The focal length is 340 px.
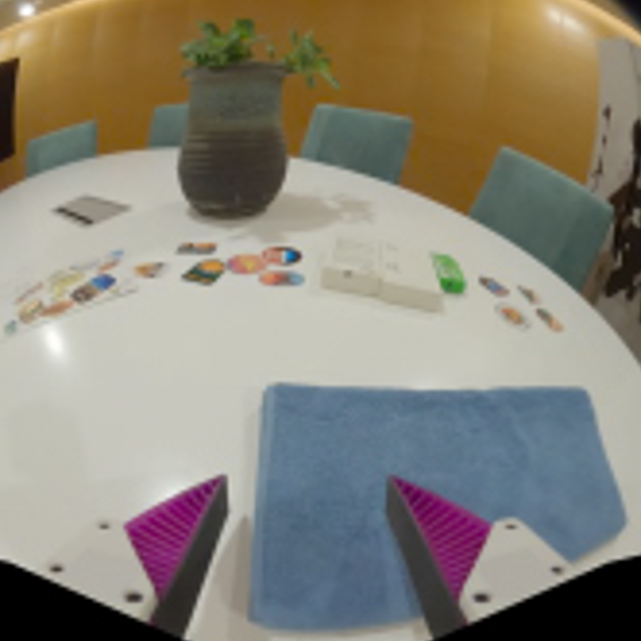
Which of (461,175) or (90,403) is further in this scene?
(461,175)

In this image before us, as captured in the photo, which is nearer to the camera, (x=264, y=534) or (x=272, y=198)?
(x=264, y=534)

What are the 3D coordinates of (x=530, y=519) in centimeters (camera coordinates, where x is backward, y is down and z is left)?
(-18.6, 14.6, -16.5)

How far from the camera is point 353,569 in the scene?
0.156 m

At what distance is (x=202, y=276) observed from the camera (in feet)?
1.366

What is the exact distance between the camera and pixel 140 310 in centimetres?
34.8

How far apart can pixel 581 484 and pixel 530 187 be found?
1.056 metres

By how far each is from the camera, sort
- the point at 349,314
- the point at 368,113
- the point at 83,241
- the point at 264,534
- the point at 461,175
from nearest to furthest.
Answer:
1. the point at 264,534
2. the point at 349,314
3. the point at 83,241
4. the point at 368,113
5. the point at 461,175

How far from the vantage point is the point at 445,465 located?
218 mm

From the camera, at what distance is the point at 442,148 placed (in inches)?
85.75

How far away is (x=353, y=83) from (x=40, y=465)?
2.963 metres

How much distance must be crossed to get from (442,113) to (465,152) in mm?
344

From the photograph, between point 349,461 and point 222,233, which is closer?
point 349,461

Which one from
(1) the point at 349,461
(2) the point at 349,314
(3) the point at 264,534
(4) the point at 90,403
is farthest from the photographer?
(2) the point at 349,314

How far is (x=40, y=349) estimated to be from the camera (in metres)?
0.278

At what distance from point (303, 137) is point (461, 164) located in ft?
4.466

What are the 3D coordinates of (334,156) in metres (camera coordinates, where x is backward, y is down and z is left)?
(-1.422, -0.756, -0.066)

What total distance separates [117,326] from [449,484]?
352 millimetres

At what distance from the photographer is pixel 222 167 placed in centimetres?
49.6

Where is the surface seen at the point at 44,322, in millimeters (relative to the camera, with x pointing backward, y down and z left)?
(-312, -8, 339)

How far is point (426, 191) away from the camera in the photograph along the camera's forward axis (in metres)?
2.402

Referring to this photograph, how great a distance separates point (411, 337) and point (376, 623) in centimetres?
28.4

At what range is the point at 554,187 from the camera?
2.782ft
